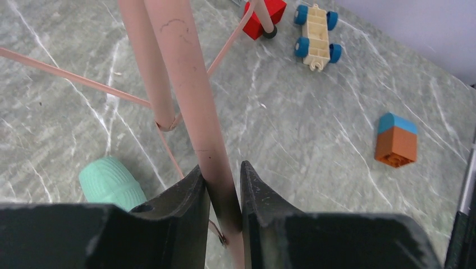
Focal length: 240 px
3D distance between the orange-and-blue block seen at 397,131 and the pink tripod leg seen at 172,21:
12.5 in
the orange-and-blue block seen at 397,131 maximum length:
2.6 in
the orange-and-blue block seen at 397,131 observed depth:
11.8 in
